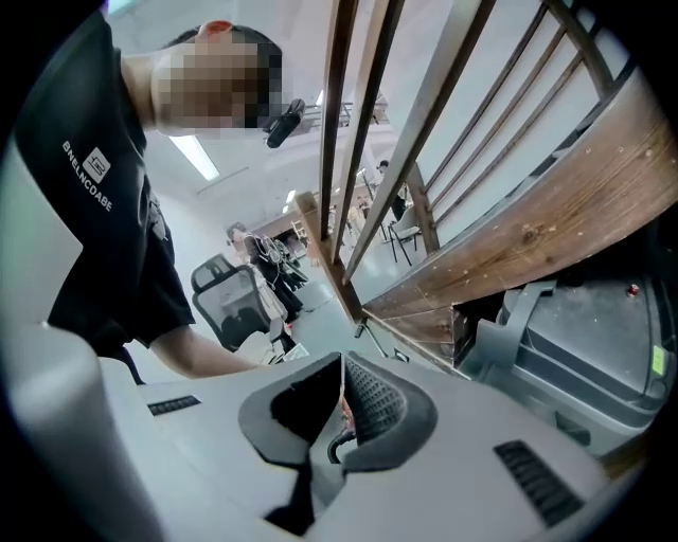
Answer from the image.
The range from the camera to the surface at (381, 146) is 3.39 m.
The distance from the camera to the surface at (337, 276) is 1.46 m.
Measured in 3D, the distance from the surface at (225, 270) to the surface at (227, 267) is 0.03 m.
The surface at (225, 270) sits 1.02 m from the camera.
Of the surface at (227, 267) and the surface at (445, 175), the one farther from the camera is the surface at (445, 175).
